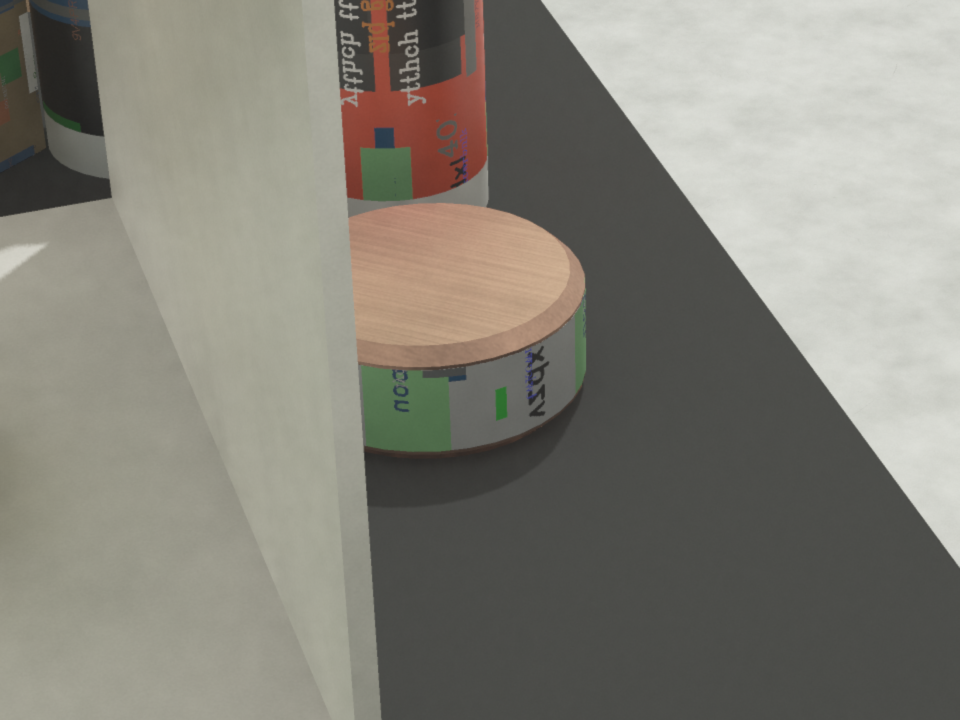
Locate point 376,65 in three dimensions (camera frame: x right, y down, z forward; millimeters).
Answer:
(-30, -86, 716)

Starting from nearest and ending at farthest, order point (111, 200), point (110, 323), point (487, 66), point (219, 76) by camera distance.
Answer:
point (219, 76), point (110, 323), point (111, 200), point (487, 66)

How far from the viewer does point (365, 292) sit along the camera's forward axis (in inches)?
25.76

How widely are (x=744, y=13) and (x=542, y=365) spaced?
183.4cm

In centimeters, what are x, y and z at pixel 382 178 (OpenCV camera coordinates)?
(-2.9, -5.4, 73.6)

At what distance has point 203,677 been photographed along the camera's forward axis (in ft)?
1.855

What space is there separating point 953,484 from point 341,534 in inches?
50.76

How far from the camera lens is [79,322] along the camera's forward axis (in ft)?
2.306

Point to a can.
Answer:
(462, 328)

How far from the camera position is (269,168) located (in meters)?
0.497

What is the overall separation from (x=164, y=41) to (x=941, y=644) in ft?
0.774

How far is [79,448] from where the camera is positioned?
648mm

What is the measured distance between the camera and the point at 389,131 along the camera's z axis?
0.728 metres

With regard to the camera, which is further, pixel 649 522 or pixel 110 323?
pixel 110 323

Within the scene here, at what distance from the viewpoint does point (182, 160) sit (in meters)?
0.609

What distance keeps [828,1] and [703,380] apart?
5.998 feet

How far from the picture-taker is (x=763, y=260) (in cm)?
201.1

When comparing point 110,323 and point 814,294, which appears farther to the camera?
point 814,294
